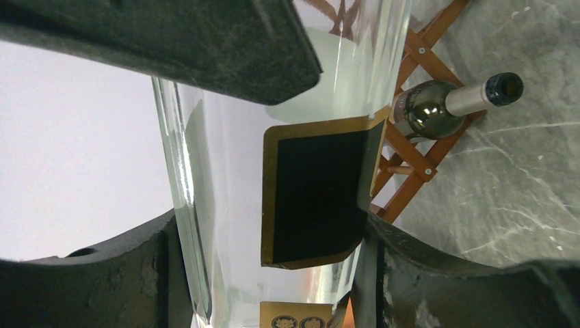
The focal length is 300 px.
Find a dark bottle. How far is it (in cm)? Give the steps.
Pixel: (431, 107)
Edges: (396, 127), (513, 73)
Size in pixels = √((513 - 396)² + (127 - 73)²) = 129 px
Actual size ≈ 14.4 cm
Distance from the camera = focal length · actual size / size in pixels = 300 · 14.4 / 129 = 33.5 cm
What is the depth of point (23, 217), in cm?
54.7
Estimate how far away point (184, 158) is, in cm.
8.2
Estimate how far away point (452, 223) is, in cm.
46.6
